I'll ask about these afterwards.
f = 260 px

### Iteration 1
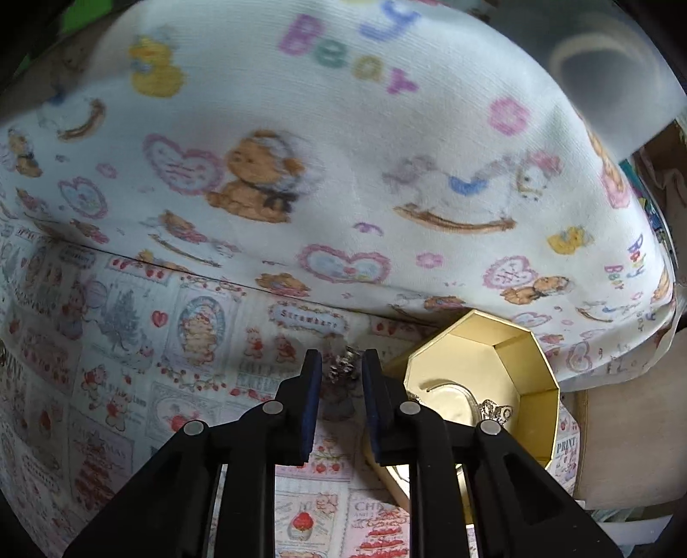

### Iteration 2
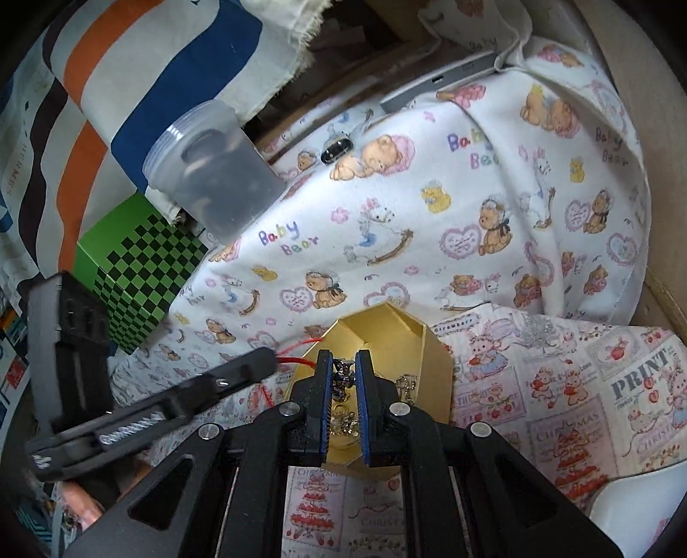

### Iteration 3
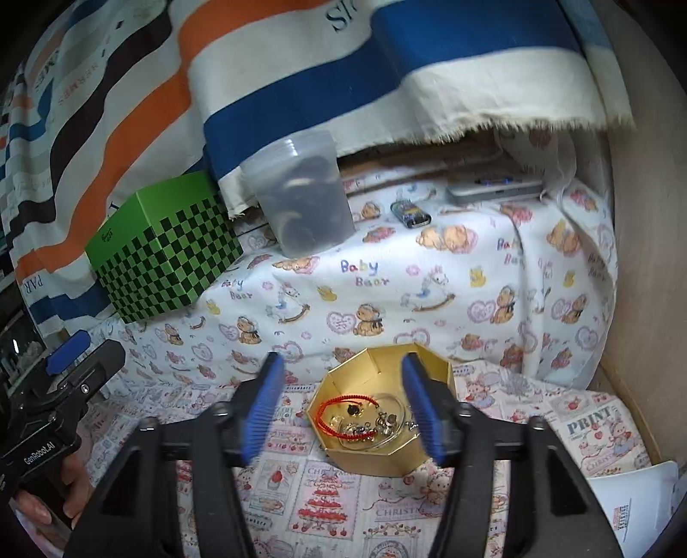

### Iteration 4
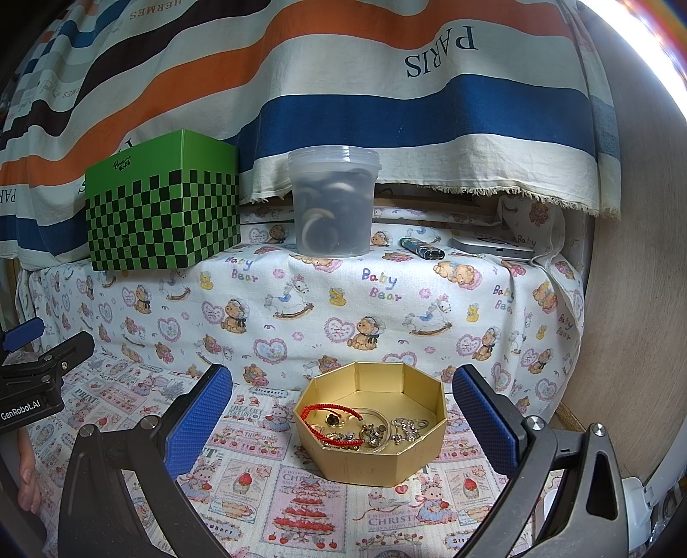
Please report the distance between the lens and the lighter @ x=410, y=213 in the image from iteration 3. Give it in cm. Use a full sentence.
The distance between the camera and the lighter @ x=410, y=213 in the image from iteration 3 comes out to 21.9 centimetres.
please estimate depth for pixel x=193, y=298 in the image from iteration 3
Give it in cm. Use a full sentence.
Pixel x=193, y=298 in the image from iteration 3 appears at a camera distance of 24.4 centimetres.
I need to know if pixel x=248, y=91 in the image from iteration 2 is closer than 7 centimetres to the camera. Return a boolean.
False
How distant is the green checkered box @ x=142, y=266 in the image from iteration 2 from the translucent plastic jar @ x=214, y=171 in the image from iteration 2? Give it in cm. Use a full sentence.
Going straight from the translucent plastic jar @ x=214, y=171 in the image from iteration 2 to the green checkered box @ x=142, y=266 in the image from iteration 2 covers 15.0 centimetres.
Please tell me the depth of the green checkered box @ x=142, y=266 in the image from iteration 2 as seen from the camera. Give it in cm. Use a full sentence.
By my estimate, the green checkered box @ x=142, y=266 in the image from iteration 2 is 22.3 centimetres from the camera.
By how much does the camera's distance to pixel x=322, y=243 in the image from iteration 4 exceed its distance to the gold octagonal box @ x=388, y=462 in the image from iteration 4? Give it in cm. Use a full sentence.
Pixel x=322, y=243 in the image from iteration 4 sits deeper in the scene than the gold octagonal box @ x=388, y=462 in the image from iteration 4, by 10.1 centimetres.
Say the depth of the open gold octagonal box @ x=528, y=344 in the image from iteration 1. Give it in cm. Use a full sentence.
From where the picture was taken, the open gold octagonal box @ x=528, y=344 in the image from iteration 1 is about 14.3 centimetres away.
